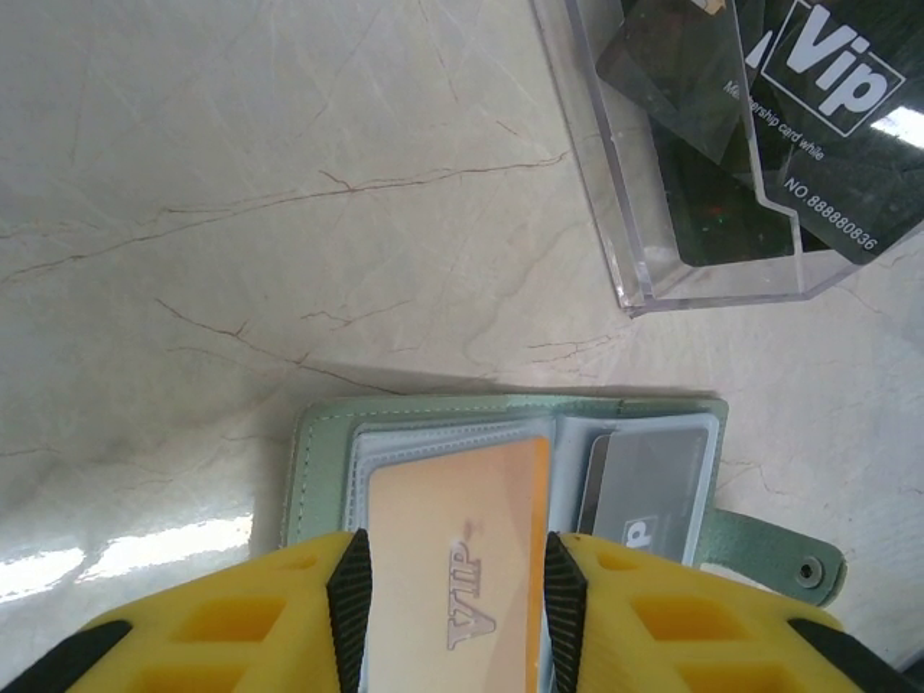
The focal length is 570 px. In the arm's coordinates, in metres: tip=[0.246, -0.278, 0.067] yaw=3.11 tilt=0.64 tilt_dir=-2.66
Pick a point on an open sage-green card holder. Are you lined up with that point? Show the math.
Open sage-green card holder: at (325, 448)
Going straight down, the gripper lands at: (362, 486)
Gap right in the picture ≈ -0.007 m
Gap up in the picture ≈ 0.010 m
Picture right, in the arm's axes = (cos(yaw), sin(yaw)) = (cos(3.11), sin(3.11)) = (-1.000, 0.032)
Picture up, in the arm's axes = (-sin(yaw), cos(yaw)) = (-0.032, -1.000)
Move = gap right × picture right + gap up × picture up = -0.007 × (-1.000, 0.032) + 0.010 × (-0.032, -1.000) = (0.007, -0.010) m
Target = tip + move = (0.246, -0.278) + (0.007, -0.010) = (0.253, -0.288) m
Length of the move = √(0.007² + (-0.010)²) = 0.012 m
Lined up (within 0.02 m)? 0.012 < 0.02, so yes
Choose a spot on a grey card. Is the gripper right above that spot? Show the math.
Grey card: at (646, 484)
Going straight down, the gripper lands at: (362, 486)
Gap right in the picture ≈ 0.092 m
Gap up in the picture ≈ -0.019 m
Picture right, in the arm's axes = (cos(yaw), sin(yaw)) = (cos(3.11), sin(3.11)) = (-1.000, 0.032)
Picture up, in the arm's axes = (-sin(yaw), cos(yaw)) = (-0.032, -1.000)
Move = gap right × picture right + gap up × picture up = 0.092 × (-1.000, 0.032) + (-0.019) × (-0.032, -1.000) = (-0.091, 0.022) m
Target = tip + move = (0.246, -0.278) + (-0.091, 0.022) = (0.155, -0.256) m
Length of the move = √((-0.091)² + 0.022²) = 0.094 m
Lined up (within 0.02 m)? 0.094 ≥ 0.02, so no
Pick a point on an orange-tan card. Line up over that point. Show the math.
Orange-tan card: at (455, 491)
Going straight down, the gripper lands at: (362, 486)
Gap right in the picture ≈ 0.024 m
Gap up in the picture ≈ -0.006 m
Picture right, in the arm's axes = (cos(yaw), sin(yaw)) = (cos(3.11), sin(3.11)) = (-1.000, 0.032)
Picture up, in the arm's axes = (-sin(yaw), cos(yaw)) = (-0.032, -1.000)
Move = gap right × picture right + gap up × picture up = 0.024 × (-1.000, 0.032) + (-0.006) × (-0.032, -1.000) = (-0.024, 0.007) m
Target = tip + move = (0.246, -0.278) + (-0.024, 0.007) = (0.222, -0.271) m
Length of the move = √((-0.024)² + 0.007²) = 0.025 m
Already lined up (within 0.02 m)? 0.025 ≥ 0.02, so no
